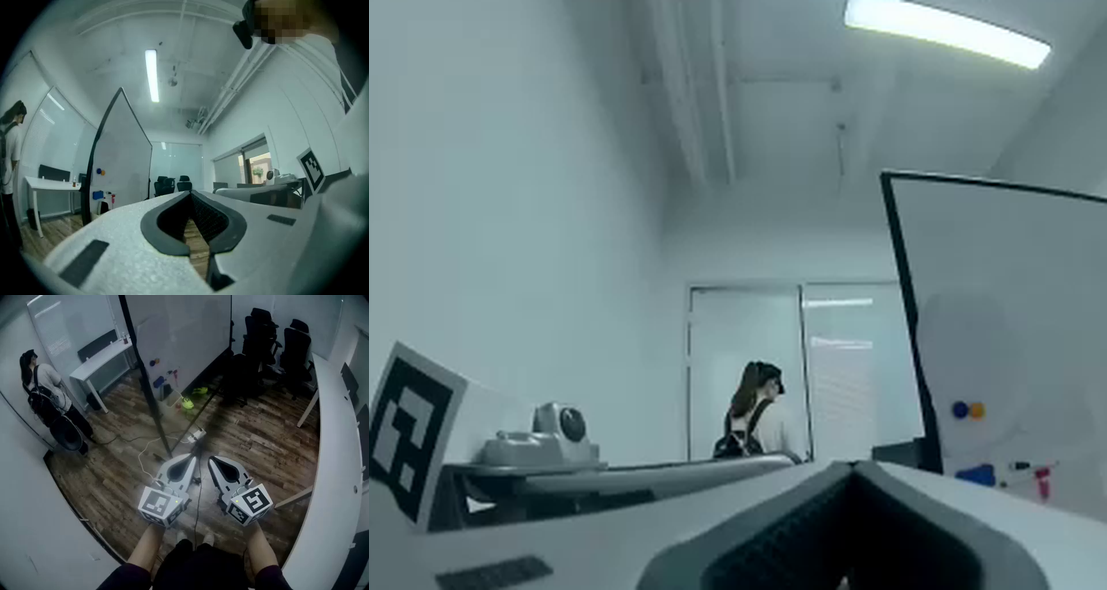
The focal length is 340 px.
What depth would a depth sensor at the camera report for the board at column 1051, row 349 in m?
Around 0.51 m
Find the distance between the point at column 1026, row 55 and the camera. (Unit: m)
Around 1.19 m
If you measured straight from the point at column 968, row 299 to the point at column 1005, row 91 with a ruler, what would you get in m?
Around 2.86 m
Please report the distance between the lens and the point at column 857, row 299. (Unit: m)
Around 2.79 m
